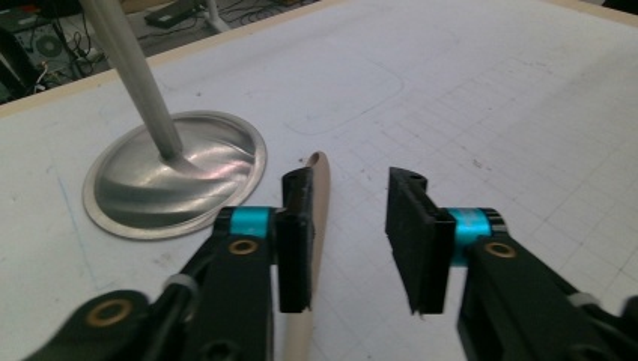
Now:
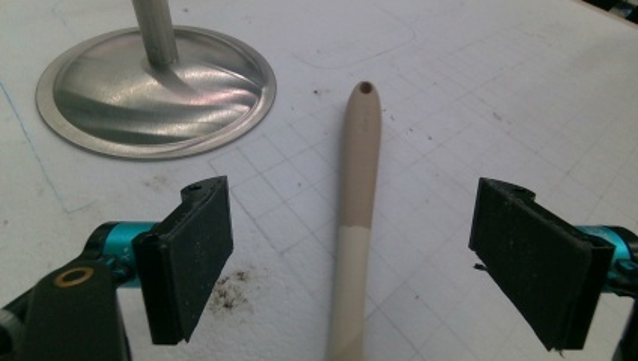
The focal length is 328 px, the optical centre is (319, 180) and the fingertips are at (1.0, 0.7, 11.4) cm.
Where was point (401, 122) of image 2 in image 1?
[376, 181]
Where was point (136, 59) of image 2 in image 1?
[153, 152]
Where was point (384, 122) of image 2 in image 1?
[359, 184]
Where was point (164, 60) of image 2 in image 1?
[172, 152]
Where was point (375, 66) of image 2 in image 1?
[359, 126]
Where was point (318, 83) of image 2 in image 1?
[304, 150]
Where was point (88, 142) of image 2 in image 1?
[115, 228]
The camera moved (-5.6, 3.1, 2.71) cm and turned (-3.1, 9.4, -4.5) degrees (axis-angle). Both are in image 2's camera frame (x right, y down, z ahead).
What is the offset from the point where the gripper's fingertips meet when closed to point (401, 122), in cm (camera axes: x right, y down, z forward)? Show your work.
In image 1: (376, 181)
Lens distortion: small
Without the rotation = (376, 181) rotated by (3.1, -9.4, 4.5) degrees = (322, 166)
Disparity in x = 322 - 401 = -79 px
Pixels from centre = 322 - 319 = 3 px
Depth = (focal length * move right - pixels from centre * move ahead) / disparity = (328 * (-5.6) - 3 * 2.71) / (-79) = (-1836.8 - 8.13) / (-79) = -1844.93 / (-79) = 23.4 cm
Right of the camera = (x - centre x) * depth / focal length = (401 - 319) * 23.4 / 328 = 5.8 cm
Down from the camera = (y - centre y) * depth / focal length = (122 - 180) * 23.4 / 328 = -4.1 cm
Offset = (right, down, depth) - fingertips = (5.8, -4.1, 23.4) - (1.0, 0.7, 11.4) = (4.8, -4.8, 12.0) cm
Between the fingers? no
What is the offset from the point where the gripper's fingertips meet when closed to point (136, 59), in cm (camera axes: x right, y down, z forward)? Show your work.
In image 1: (153, 152)
Lens distortion: small
Without the rotation = (153, 152) rotated by (3.1, -9.4, 4.5) degrees = (81, 113)
Disparity in x = 81 - 136 = -55 px
Pixels from centre = 81 - 319 = -238 px
Depth = (focal length * move right - pixels from centre * move ahead) / disparity = (328 * (-5.6) - (-238) * 2.71) / (-55) = (-1836.8 - (-644.98)) / (-55) = -1191.82 / (-55) = 21.7 cm
Right of the camera = (x - centre x) * depth / focal length = (136 - 319) * 21.7 / 328 = -12.1 cm
Down from the camera = (y - centre y) * depth / focal length = (59 - 180) * 21.7 / 328 = -8.0 cm
Offset = (right, down, depth) - fingertips = (-12.1, -8.0, 21.7) - (1.0, 0.7, 11.4) = (-13.1, -8.7, 10.3) cm
Between the fingers? no
